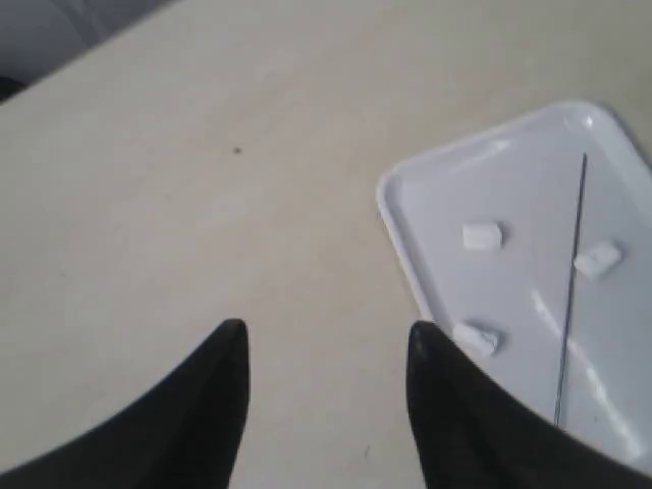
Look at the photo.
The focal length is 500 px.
Distance, the tray at 392,204 to the skewer at 573,275 in centimeters? 14.3 centimetres
Give the depth of the skewer at 573,275 relative to the camera. I need it in centimeters. 36.6 centimetres
Along the viewing direction, how far away is the tray at 392,204 in centimeters? 41.4 centimetres
what is distance of the point at 203,186 to the camera
I need it in centimeters. 45.4 centimetres
